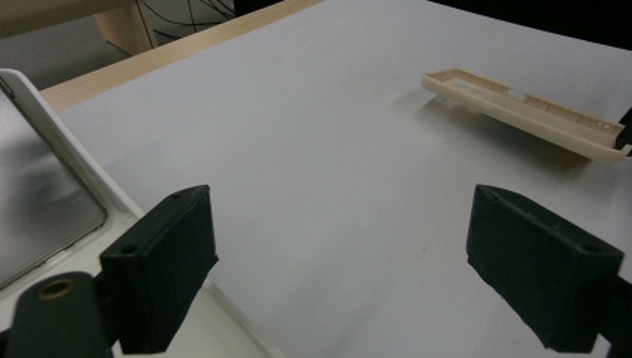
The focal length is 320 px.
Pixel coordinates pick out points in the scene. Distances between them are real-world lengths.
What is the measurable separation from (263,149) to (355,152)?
83 millimetres

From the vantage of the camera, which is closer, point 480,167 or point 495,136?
point 480,167

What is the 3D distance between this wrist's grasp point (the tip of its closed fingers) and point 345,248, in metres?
0.118

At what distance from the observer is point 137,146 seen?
28.9 centimetres

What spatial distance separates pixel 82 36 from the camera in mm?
1961

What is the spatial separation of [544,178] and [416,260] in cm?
15.1

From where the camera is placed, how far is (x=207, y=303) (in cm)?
19.4

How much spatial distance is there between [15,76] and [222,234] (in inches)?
6.17

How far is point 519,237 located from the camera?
78 mm

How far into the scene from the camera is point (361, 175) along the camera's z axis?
0.896 ft

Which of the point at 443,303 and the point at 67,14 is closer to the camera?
the point at 443,303

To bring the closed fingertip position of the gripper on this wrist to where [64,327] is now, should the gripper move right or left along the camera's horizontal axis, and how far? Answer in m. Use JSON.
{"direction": "left", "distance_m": 0.050}

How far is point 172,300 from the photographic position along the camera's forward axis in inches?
2.88

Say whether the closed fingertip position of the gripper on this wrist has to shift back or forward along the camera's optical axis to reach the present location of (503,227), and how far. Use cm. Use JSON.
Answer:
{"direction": "back", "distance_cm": 3.0}

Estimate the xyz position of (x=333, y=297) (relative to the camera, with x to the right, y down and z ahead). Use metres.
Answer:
(0.011, 0.073, 0.199)

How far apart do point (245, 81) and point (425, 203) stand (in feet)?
0.795

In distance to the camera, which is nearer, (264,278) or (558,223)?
(558,223)

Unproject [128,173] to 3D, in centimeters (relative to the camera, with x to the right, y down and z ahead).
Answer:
(-15.4, -0.5, 26.5)

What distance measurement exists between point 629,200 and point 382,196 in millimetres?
203

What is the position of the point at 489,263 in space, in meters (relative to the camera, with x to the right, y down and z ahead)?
(0.048, 0.023, 0.089)

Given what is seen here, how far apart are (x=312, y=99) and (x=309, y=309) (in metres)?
0.226

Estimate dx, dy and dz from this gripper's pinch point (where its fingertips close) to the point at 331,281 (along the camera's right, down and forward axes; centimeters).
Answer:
(0.1, 5.8, 9.3)

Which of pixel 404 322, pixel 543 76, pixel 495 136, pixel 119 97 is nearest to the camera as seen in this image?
pixel 404 322

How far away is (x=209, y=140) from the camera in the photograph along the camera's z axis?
0.974 feet

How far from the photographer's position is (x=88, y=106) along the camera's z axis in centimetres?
33.1

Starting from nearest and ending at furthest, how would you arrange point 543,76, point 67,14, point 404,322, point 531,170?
point 404,322, point 531,170, point 543,76, point 67,14

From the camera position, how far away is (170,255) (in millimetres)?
73
